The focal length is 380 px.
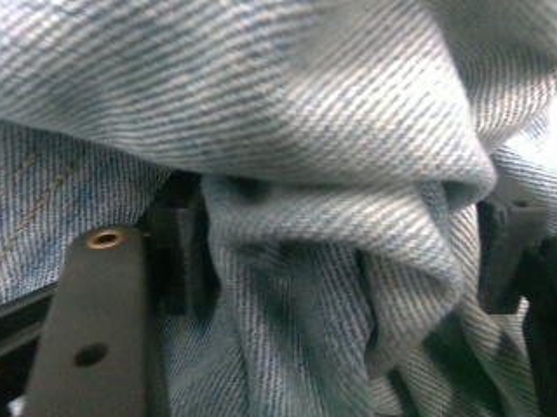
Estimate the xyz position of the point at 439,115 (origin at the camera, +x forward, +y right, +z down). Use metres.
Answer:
(0.061, 0.027, -0.015)

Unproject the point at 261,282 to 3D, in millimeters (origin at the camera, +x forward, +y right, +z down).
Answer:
(81, -3, 16)

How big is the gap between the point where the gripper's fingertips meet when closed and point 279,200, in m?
0.04

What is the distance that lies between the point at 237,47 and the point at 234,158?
0.061 ft

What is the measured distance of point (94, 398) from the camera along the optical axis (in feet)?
0.16

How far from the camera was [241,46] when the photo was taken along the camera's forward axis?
6.4 cm

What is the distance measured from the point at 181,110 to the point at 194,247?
3.1 centimetres

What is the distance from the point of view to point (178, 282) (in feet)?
0.28

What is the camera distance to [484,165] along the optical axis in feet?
0.21

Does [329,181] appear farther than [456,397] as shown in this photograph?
No

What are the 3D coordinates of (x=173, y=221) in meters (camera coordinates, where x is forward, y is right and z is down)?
(0.080, -0.022, 0.003)

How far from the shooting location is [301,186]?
6.8cm

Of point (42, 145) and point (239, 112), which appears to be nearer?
point (239, 112)

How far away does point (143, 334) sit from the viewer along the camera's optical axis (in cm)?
5.8

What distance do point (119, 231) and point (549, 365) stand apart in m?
0.09

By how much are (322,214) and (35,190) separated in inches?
3.22

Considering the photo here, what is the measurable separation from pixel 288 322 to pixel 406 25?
62 millimetres

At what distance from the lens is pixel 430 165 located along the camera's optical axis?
0.203 ft

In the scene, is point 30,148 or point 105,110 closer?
point 105,110

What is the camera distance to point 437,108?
2.40 inches

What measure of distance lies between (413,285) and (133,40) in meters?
0.07

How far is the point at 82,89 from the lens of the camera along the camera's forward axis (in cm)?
6.9

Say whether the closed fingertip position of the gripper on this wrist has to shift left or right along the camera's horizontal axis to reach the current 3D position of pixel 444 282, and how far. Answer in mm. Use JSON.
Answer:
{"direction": "right", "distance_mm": 19}

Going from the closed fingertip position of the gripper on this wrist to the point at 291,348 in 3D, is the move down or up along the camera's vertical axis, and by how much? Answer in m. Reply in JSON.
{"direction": "down", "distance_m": 0.035}

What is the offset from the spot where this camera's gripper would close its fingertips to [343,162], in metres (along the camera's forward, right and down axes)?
(-0.046, -0.001, -0.003)
